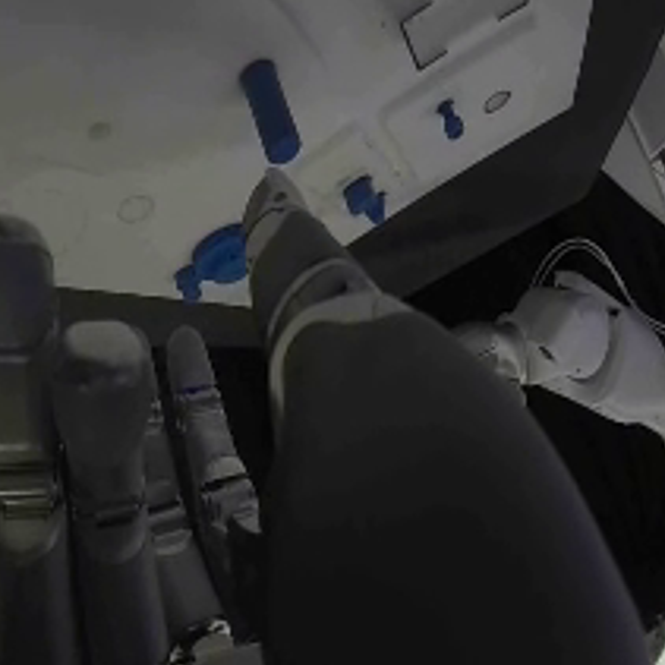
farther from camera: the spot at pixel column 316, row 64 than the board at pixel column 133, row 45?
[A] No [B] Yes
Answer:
B
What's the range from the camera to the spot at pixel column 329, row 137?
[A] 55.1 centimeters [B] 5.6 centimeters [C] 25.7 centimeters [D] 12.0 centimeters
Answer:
C
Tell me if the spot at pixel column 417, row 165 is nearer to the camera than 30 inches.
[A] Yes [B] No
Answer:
A
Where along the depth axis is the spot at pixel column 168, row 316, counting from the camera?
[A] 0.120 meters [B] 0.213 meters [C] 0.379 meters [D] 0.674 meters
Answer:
C
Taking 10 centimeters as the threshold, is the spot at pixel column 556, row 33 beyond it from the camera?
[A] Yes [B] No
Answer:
A
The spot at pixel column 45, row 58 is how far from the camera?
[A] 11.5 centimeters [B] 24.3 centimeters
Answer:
A
